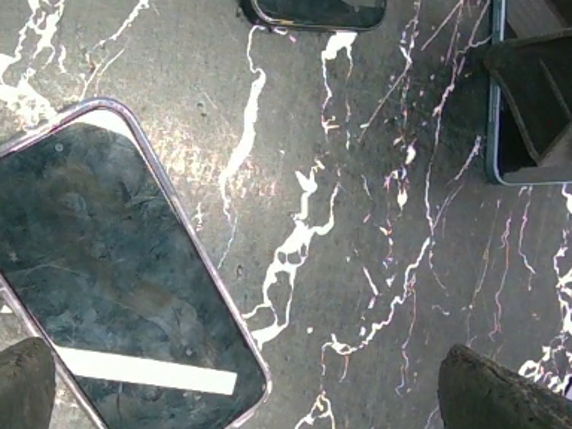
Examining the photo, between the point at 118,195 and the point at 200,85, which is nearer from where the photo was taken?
the point at 118,195

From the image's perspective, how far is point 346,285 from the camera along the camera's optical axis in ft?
1.036

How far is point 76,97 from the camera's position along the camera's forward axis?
0.246m

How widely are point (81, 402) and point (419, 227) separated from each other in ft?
0.614

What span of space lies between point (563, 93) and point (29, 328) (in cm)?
25.3

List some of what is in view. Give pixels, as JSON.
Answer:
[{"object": "clear-rimmed phone", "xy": [105, 286]}]

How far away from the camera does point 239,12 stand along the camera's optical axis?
0.278m

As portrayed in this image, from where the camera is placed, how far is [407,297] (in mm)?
336

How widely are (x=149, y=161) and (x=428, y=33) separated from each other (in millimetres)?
161

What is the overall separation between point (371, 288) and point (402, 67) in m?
0.109

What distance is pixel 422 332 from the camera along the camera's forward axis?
0.343m

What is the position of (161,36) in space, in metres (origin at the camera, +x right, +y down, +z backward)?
(-0.050, -0.070, -0.261)

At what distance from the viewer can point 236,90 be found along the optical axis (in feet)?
0.915

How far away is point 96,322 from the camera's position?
0.245 m

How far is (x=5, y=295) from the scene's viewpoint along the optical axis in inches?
8.95

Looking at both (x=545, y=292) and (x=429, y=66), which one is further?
(x=545, y=292)

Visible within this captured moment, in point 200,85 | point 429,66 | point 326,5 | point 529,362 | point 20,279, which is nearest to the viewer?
point 20,279

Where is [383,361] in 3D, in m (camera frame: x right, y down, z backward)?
(0.050, 0.076, -0.331)
